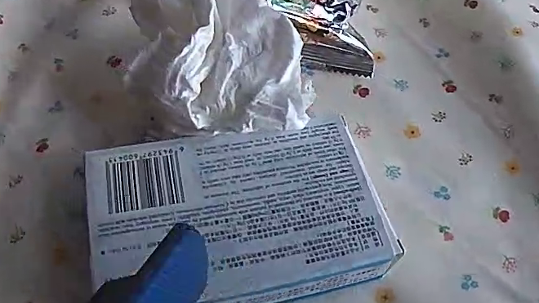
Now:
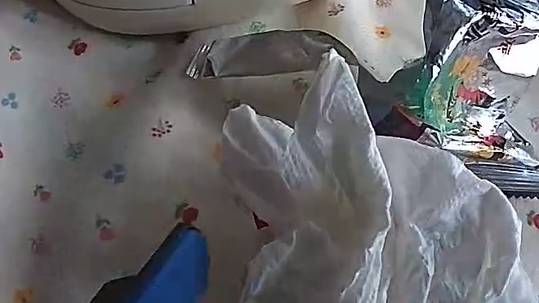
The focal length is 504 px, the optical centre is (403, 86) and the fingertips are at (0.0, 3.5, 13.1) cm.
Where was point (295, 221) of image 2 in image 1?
[162, 29]
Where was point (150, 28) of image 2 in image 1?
out of view
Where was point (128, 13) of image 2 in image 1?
out of view
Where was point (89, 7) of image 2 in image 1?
out of view
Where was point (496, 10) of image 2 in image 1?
out of view
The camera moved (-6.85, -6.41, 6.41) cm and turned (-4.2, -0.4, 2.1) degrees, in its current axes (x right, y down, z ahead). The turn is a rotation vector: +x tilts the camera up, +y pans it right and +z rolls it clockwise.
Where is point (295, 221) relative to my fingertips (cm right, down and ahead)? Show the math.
Match in image 1: (162, 29)
Lens distortion: significant, but it mostly cancels in the depth
With the camera's turn undone = (162, 29) rotated by (4.2, 0.4, -2.1) degrees = (161, 0)
Shift in y = 0 − 221 = -221 px
Pixels from centre = 0 − 86 = -86 px
Depth = (focal length × move down − pixels from centre × move ahead) ÷ shift = (504 × (-6.41) − (-86) × 6.41) ÷ (-221) = (-3230.64 − (-551.26)) ÷ (-221) = -2679.38 ÷ (-221) = 12.1 cm
Right of the camera ≈ -2.7 cm
Down from the camera ≈ 3.4 cm
From the fingertips = (right, down, depth) − fingertips = (-2.7, 3.4, 12.1) − (0.0, 3.5, 13.1) = (-2.7, -0.1, -1.0) cm
Would closing now pinch that exact spot? maybe
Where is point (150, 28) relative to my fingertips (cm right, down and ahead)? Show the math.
Match in image 1: out of view, so can't triangulate
Depth ≈ 17.5 cm
Right of the camera ≈ -9.7 cm
Down from the camera ≈ -2.2 cm
From the fingertips = (right, down, depth) − fingertips = (-9.7, -2.2, 17.5) − (0.0, 3.5, 13.1) = (-9.7, -5.7, 4.4) cm
Would closing now pinch that exact spot? no
